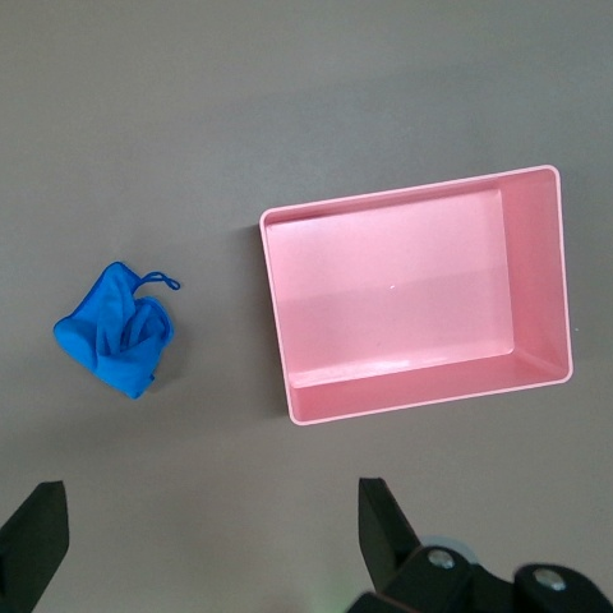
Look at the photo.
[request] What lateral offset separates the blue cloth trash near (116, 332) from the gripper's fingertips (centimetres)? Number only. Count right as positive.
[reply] -13.8
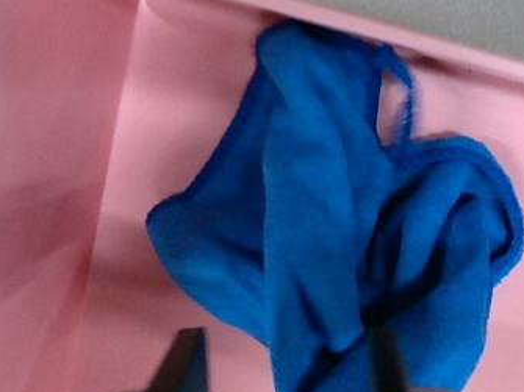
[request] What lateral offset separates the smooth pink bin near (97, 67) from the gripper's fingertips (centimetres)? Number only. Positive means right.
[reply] -7.1
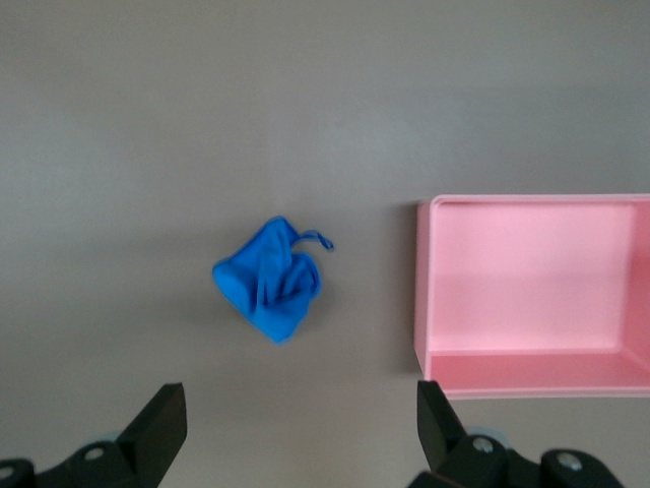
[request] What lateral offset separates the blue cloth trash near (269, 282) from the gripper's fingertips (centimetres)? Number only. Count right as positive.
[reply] -5.9
